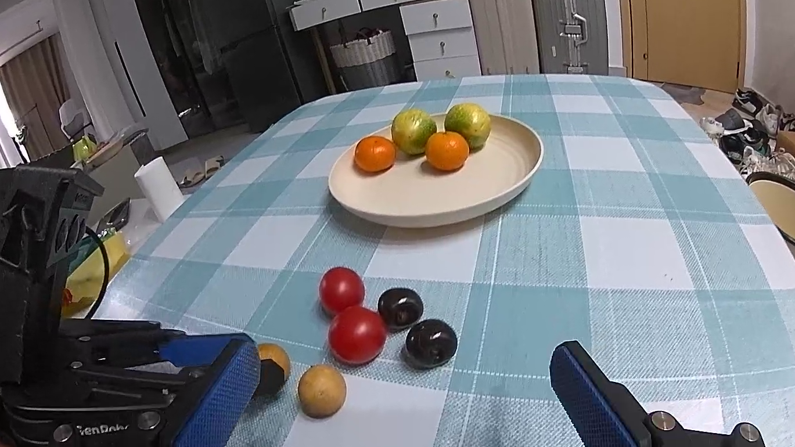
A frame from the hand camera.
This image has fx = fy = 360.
> how wide the red tomato at (357, 336) is?
Roughly 2.8 cm.
> Say how far the plate at (412, 194) is from the white paper roll at (157, 184).
Approximately 54.7 cm.
> How far from the camera would you say the red tomato at (357, 336) is?
Roughly 16.5 cm.
> From where this photo was taken, how far away is the white paper roll at (157, 184)?
Looks like 54.9 cm.
